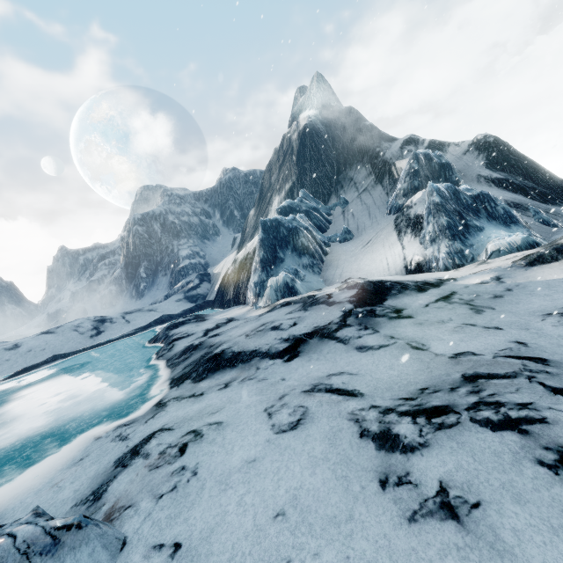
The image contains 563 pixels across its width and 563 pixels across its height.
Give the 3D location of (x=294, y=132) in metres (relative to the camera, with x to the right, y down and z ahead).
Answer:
(2.14, -24.99, 47.19)

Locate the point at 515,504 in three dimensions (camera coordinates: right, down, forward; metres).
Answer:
(2.26, 2.16, 2.73)

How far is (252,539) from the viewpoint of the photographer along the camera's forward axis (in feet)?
10.7

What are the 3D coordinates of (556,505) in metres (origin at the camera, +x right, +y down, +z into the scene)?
(2.54, 2.07, 2.60)

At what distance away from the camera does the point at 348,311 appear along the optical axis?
1077 centimetres

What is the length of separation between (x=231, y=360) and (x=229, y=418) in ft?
12.7

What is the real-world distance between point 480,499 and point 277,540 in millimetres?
2211

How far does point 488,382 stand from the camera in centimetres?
471

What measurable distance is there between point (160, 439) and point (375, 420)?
452cm

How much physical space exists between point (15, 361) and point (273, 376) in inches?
1233

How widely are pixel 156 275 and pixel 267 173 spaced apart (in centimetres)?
3176

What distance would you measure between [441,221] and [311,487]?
19843mm

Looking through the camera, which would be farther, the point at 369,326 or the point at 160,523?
the point at 369,326

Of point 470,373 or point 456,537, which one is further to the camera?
point 470,373

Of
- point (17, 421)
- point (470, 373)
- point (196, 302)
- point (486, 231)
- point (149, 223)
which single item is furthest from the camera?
point (149, 223)

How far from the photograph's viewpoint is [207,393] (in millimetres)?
8148

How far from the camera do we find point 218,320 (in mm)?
21000

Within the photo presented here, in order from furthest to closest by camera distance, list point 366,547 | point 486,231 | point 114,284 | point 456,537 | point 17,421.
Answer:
point 114,284 > point 486,231 > point 17,421 > point 366,547 > point 456,537

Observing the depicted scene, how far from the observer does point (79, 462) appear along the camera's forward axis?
670cm

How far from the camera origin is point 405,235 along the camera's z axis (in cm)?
2194

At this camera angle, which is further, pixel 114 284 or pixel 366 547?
pixel 114 284

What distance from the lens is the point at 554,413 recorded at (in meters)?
3.47

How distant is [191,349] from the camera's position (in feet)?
44.7
